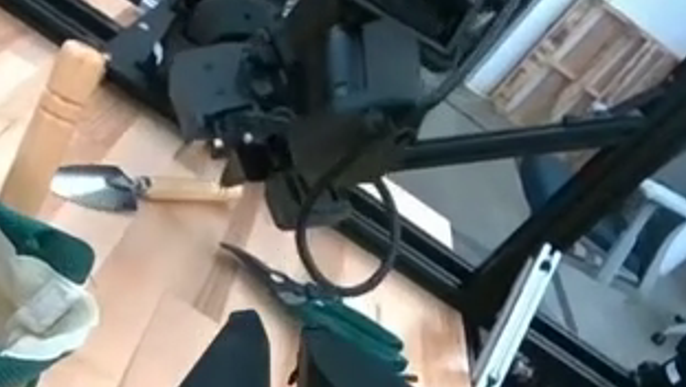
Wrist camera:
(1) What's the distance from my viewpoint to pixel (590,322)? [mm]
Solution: 3083 mm
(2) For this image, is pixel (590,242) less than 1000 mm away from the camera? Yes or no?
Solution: no
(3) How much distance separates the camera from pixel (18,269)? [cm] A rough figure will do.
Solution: 21 cm
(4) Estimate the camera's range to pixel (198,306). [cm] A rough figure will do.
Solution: 47 cm
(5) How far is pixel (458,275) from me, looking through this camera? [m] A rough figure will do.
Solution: 0.72 m
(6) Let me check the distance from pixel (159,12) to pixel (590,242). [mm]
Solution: 2043 mm
